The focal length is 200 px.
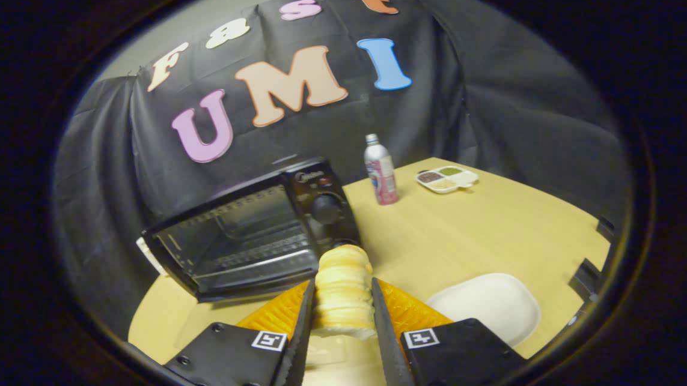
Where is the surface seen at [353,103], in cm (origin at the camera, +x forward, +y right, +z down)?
(62.9, 3.5, -36.4)

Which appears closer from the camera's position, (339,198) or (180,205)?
(339,198)

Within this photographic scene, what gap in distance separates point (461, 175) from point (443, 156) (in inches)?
12.05

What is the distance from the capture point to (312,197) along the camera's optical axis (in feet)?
0.719

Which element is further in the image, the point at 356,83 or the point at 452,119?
the point at 452,119

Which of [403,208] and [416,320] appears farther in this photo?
[403,208]

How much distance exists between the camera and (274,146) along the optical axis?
654mm

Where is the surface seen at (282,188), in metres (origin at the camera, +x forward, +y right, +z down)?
(0.217, -0.070, -0.007)

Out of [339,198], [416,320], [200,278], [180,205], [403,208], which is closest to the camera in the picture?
[416,320]

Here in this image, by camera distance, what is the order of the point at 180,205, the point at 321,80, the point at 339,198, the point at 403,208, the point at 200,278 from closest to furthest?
the point at 339,198 → the point at 200,278 → the point at 403,208 → the point at 321,80 → the point at 180,205

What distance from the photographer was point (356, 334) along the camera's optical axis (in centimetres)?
8.7

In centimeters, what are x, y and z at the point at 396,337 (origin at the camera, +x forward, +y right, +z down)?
(5.9, 2.3, 7.0)

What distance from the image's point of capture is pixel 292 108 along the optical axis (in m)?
0.606

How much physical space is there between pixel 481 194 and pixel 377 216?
27.1cm

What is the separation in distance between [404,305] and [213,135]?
0.817 metres

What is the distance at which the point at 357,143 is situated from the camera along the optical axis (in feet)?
2.266

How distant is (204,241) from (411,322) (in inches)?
15.74

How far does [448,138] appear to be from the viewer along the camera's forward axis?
28.88 inches

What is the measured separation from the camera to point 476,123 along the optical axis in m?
0.680

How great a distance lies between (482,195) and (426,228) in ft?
0.644

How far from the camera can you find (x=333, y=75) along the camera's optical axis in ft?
1.893

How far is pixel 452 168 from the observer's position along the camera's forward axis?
1.829 ft

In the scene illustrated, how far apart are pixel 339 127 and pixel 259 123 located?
28.7cm
